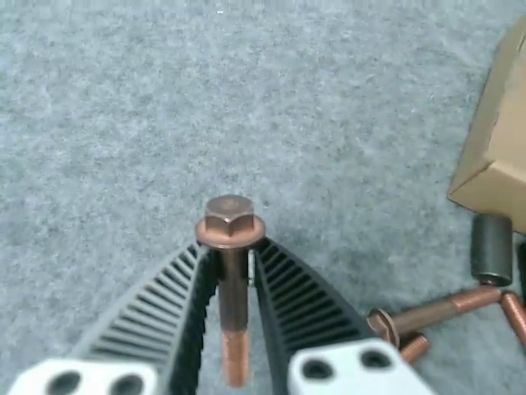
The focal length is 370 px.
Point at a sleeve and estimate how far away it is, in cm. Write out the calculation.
Pixel: (492, 248)
Edges: (491, 214), (491, 284)
Apparent size = 284 − 214 = 70 px
Actual size ≈ 3.7 cm
Depth = focal length × actual size / apparent size = 370 × 3.7 / 70 = 19.6 cm
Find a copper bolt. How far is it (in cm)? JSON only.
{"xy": [233, 296], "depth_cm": 12.6}
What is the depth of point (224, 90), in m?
0.238
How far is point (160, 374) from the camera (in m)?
0.074
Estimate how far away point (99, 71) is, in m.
0.241
